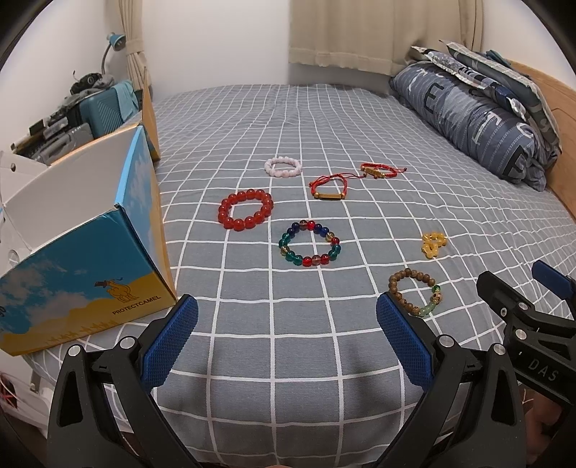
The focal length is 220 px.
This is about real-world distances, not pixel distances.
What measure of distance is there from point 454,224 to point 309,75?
3.666 ft

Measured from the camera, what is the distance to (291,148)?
45.9cm

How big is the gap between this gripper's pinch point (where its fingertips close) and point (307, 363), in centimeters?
6.5

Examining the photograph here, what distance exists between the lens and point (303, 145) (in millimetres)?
475

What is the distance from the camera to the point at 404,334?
0.076 m

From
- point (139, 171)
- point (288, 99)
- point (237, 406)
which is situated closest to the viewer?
point (237, 406)

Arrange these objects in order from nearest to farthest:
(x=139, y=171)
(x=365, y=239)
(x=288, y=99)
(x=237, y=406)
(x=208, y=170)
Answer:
(x=237, y=406), (x=139, y=171), (x=365, y=239), (x=208, y=170), (x=288, y=99)

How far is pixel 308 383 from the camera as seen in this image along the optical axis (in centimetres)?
13.4

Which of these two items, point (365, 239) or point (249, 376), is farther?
point (365, 239)

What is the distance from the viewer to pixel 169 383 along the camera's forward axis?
0.425ft

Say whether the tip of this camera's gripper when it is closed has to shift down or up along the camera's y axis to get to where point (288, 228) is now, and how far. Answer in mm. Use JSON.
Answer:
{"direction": "up", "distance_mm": 44}

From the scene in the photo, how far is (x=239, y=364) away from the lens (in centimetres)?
14.6

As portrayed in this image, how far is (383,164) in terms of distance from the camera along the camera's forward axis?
389mm

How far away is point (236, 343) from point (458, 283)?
24.2 cm

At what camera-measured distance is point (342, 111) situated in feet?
2.551

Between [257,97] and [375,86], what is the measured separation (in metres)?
0.696

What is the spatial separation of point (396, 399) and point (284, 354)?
0.096m

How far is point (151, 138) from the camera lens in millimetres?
336

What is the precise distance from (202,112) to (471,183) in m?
0.973

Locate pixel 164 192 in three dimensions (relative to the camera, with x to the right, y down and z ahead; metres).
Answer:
(-0.199, -0.072, 0.320)

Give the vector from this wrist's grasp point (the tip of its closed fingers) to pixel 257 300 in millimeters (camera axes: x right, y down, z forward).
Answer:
(-25, 23, 62)

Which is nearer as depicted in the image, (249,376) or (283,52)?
(249,376)

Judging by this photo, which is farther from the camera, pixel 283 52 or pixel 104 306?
pixel 283 52

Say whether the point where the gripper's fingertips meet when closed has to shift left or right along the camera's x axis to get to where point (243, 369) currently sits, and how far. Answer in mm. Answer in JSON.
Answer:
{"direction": "left", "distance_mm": 32}

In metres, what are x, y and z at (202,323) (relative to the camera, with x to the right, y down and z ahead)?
(-0.072, 0.075, 0.171)

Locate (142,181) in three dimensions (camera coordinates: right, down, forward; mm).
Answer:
(-149, -57, 189)

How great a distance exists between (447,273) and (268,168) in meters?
0.313
